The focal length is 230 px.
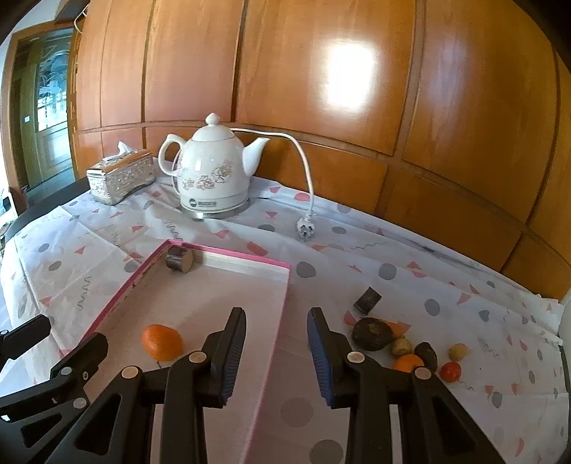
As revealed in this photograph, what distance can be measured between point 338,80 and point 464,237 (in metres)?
0.43

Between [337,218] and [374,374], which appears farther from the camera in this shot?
[337,218]

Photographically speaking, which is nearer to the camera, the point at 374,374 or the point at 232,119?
the point at 374,374

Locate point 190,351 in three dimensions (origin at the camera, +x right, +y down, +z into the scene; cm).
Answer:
(-9.6, 11.9, 19.5)

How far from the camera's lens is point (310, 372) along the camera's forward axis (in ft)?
0.65

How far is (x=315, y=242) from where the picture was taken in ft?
1.29

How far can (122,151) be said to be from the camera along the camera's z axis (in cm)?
46.6

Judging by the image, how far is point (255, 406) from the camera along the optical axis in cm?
15.8

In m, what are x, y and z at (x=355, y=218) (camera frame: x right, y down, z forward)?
(0.147, -0.029, 0.464)

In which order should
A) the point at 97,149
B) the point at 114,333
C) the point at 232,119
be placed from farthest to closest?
the point at 97,149 → the point at 232,119 → the point at 114,333

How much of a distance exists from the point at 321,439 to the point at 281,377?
75 mm

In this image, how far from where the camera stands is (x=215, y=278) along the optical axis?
0.29m

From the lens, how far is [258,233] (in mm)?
372

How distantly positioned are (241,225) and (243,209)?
9.0 cm

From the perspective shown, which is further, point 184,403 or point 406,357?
point 406,357

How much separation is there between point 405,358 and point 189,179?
42.9 cm

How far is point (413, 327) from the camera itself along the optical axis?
267 millimetres

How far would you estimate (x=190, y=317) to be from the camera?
0.23 meters

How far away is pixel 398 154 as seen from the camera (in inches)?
16.07

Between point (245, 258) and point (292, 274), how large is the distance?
6.8cm

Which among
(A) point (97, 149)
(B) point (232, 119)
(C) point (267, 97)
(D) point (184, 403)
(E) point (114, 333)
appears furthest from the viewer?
(A) point (97, 149)

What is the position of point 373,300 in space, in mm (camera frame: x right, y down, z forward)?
(110, 84, 261)

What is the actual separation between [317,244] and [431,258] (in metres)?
0.24
